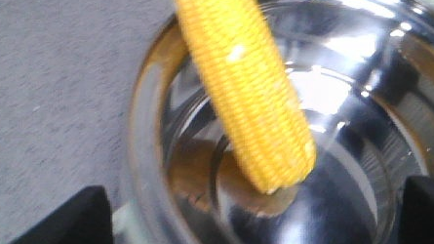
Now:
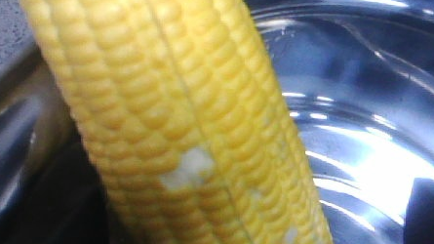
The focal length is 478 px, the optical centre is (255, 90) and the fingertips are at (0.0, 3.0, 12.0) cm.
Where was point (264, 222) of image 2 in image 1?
[266, 77]
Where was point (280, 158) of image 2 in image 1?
[270, 53]
